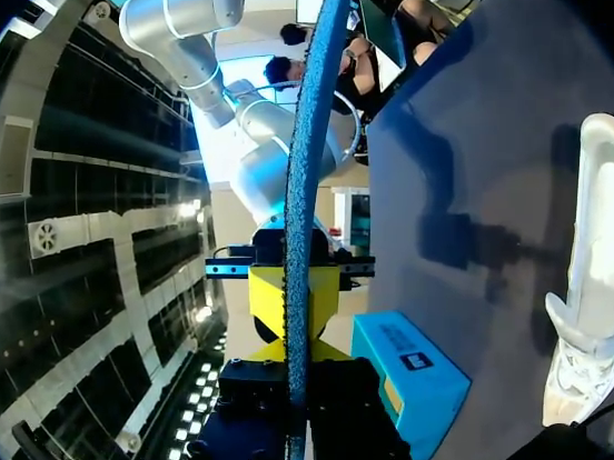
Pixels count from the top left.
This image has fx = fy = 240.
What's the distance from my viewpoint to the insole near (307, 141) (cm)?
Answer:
It's about 5.6 cm away.
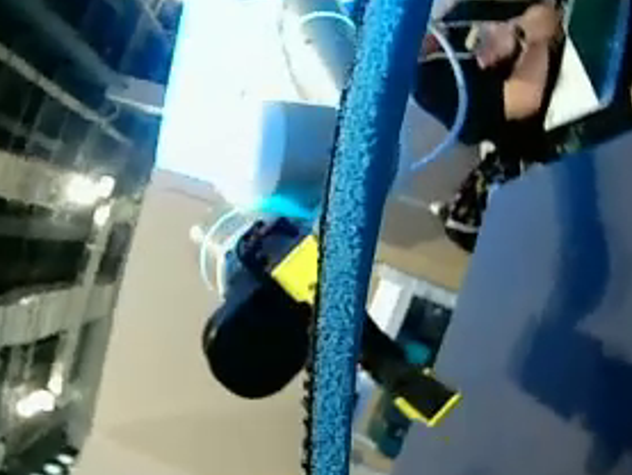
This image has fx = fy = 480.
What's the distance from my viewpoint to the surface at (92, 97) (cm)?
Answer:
It's about 575.1 cm away.
